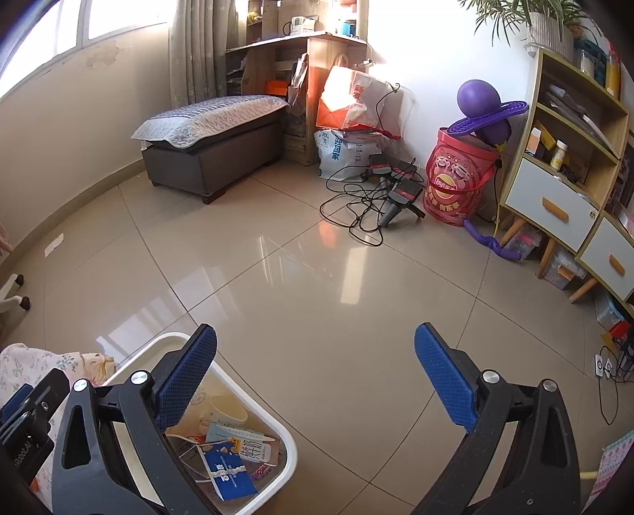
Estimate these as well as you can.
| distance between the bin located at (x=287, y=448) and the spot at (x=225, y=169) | 100 cm |
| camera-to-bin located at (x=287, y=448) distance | 17 cm |
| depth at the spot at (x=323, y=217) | 88 cm |
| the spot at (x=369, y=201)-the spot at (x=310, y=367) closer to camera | The spot at (x=310, y=367) |
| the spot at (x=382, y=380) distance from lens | 47 cm |
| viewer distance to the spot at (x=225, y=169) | 93 cm |
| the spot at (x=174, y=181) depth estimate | 95 cm |
